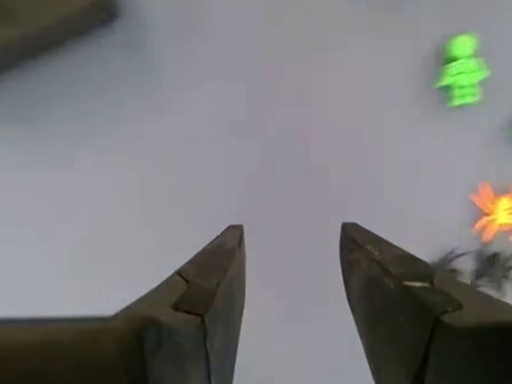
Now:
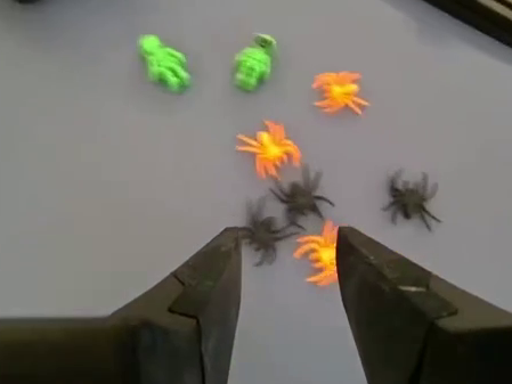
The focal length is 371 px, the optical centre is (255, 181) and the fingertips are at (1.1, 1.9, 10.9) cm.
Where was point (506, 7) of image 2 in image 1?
out of view
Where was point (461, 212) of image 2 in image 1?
out of view
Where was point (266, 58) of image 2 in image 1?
out of view
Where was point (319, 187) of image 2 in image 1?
out of view
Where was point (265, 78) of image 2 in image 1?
out of view
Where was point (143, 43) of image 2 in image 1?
[454, 46]
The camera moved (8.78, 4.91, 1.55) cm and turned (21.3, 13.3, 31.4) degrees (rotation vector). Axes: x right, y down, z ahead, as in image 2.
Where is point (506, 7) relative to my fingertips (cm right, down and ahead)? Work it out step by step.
Match in image 1: out of view, so can't triangulate
Estimated depth ~ 23.5 cm
Right of the camera ~ 16.1 cm
Down from the camera ~ -11.2 cm
Offset = (right, down, depth) - fingertips = (16.1, -11.2, 23.5) - (1.1, 1.9, 10.9) = (15.0, -13.1, 12.6) cm
Between the fingers? no
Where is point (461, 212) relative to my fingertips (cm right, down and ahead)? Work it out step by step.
Match in image 1: out of view, so can't triangulate
Estimated depth ~ 19.7 cm
Right of the camera = (x - centre x) * depth / focal length = (461 - 255) * 19.7 / 371 = 10.9 cm
Down from the camera = (y - centre y) * depth / focal length = (212 - 181) * 19.7 / 371 = 1.6 cm
Offset = (right, down, depth) - fingertips = (10.9, 1.6, 19.7) - (1.1, 1.9, 10.9) = (9.8, -0.3, 8.8) cm
Between the fingers? no
